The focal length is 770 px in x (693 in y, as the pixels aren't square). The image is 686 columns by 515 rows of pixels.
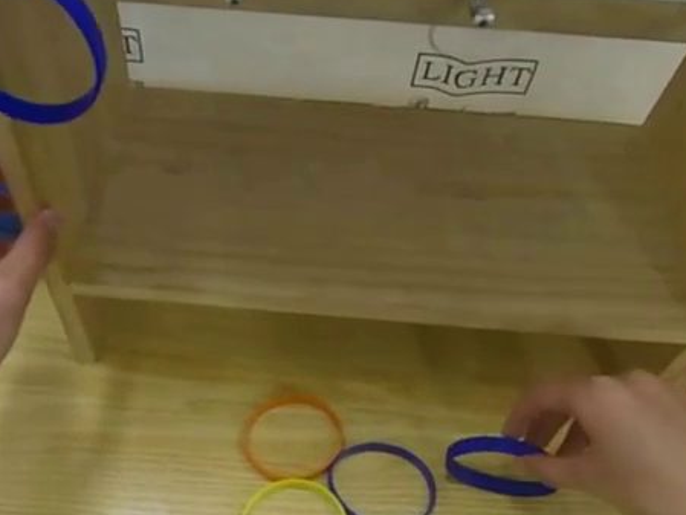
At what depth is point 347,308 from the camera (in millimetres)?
446

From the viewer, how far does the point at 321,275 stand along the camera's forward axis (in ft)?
1.504

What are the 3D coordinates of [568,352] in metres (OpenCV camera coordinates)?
(0.162, 0.079, 0.572)

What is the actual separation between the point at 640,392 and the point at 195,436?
272 millimetres

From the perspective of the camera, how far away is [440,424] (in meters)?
0.516

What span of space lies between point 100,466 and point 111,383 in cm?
6.9

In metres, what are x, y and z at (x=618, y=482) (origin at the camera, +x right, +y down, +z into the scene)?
(0.129, 0.119, 0.365)

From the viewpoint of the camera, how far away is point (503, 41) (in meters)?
0.586

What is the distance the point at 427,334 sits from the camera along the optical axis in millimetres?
566

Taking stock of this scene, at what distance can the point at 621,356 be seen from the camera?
0.581 meters

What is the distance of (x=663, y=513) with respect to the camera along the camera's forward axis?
1.127 ft

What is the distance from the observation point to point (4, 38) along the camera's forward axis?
12.67 inches

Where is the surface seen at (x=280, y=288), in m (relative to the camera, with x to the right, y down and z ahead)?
(-0.038, 0.021, 0.450)

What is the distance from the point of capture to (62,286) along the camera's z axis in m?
0.444
